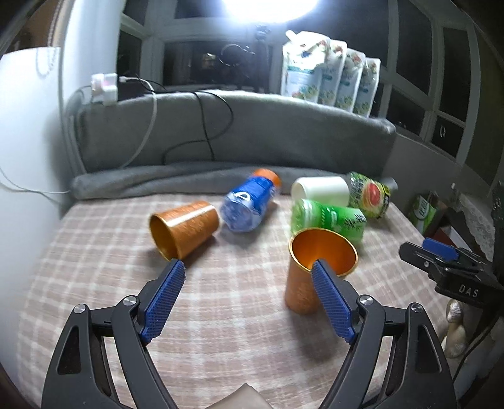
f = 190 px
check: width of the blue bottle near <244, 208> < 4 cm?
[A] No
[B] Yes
A
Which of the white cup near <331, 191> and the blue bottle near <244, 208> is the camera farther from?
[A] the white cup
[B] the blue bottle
A
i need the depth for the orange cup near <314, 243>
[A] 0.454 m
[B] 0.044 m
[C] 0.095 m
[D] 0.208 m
D
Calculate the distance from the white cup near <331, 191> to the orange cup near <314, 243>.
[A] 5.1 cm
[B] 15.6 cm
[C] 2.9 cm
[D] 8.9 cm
B
